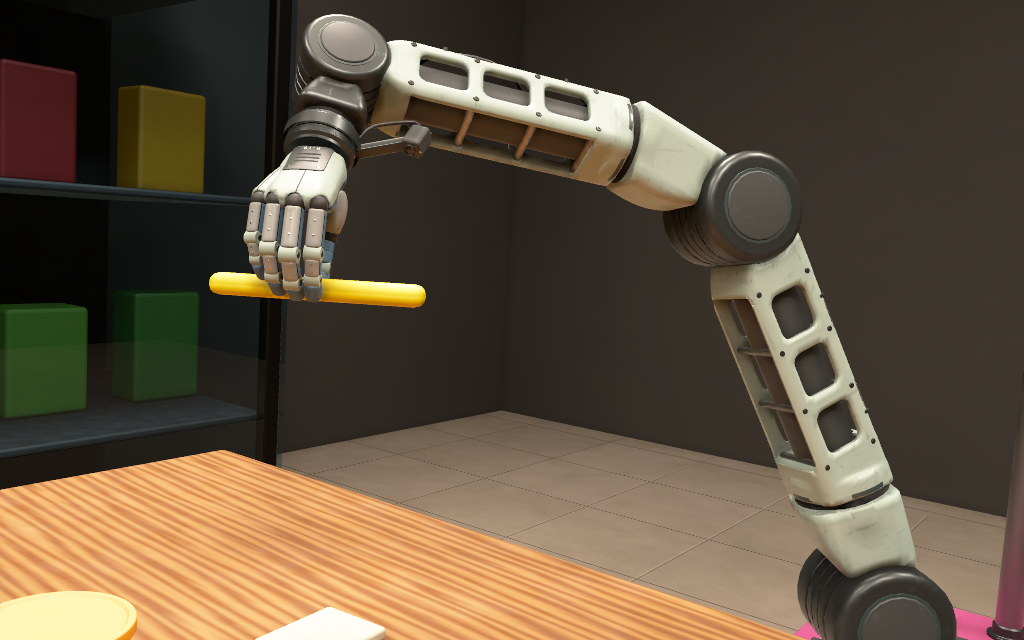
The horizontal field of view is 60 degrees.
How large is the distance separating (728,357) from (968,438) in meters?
1.293

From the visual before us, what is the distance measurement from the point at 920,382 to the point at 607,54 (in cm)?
265.2

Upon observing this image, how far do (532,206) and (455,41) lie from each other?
3.839 ft

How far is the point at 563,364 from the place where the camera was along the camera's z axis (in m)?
5.773

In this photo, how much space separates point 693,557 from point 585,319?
94.78 inches

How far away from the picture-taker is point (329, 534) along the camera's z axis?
1022 millimetres

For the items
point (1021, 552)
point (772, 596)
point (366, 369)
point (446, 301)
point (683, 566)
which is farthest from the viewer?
point (446, 301)

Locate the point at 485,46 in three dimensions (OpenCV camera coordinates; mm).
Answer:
(-167, -1722, 5571)

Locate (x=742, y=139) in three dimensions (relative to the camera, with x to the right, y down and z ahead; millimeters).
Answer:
(1295, -1014, 4970)

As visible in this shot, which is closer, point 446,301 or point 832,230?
point 832,230

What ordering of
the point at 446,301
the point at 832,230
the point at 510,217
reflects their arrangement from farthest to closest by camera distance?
1. the point at 510,217
2. the point at 446,301
3. the point at 832,230

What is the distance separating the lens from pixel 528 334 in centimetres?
593.6

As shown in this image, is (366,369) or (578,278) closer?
(366,369)

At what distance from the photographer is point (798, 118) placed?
477.4 centimetres

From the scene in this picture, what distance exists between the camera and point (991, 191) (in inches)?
166.36

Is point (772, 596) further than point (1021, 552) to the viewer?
Yes

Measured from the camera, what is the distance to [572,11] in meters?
5.623

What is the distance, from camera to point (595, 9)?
217.28 inches

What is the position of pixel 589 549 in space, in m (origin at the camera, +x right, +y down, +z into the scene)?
(0.304, 0.899, 3.467)

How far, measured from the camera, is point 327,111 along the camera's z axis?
0.743m

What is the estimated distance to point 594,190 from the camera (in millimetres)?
5576

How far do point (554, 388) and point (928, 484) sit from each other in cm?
230.8

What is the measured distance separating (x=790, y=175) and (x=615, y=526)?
3064 millimetres
